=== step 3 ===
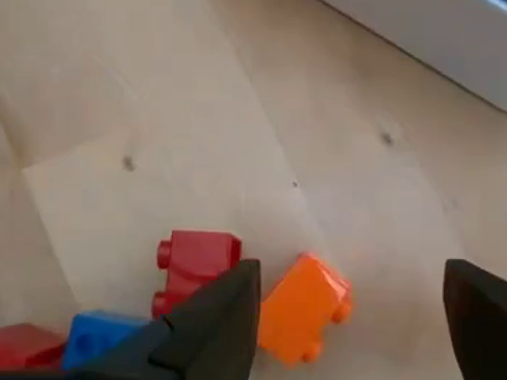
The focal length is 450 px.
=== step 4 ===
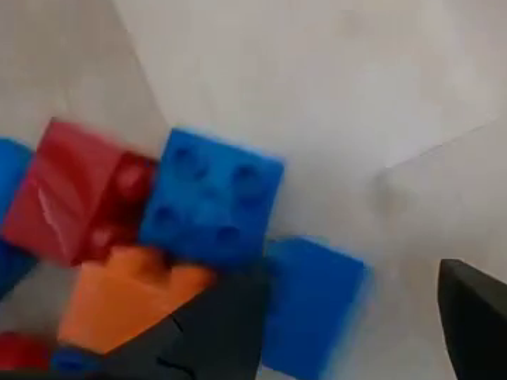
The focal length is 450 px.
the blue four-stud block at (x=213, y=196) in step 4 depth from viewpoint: 120 millimeters
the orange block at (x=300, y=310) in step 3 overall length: 33 millimeters
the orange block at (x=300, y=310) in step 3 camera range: 143 millimeters
